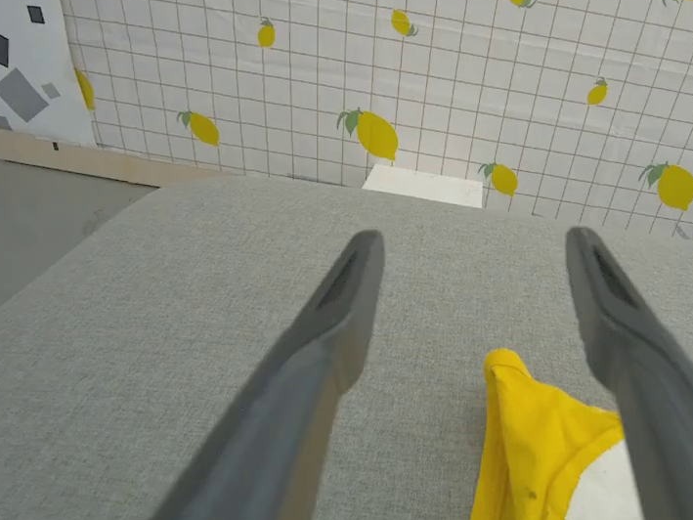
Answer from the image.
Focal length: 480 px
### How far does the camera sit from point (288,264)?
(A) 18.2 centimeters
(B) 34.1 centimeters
B

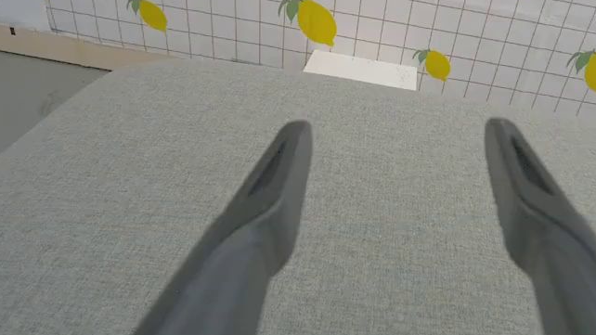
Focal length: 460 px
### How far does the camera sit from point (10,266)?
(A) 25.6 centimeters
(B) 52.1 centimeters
A

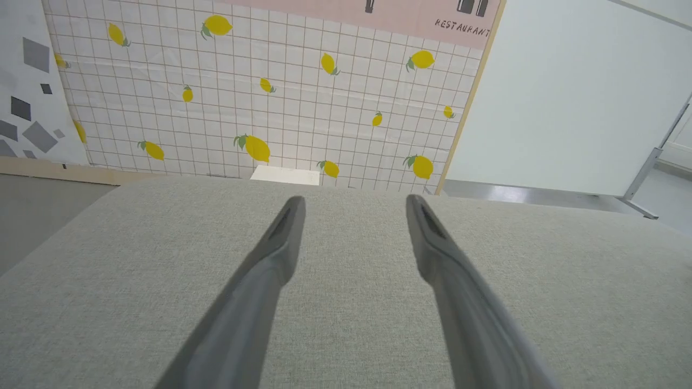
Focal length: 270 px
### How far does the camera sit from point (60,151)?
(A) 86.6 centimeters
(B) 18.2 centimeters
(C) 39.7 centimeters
A

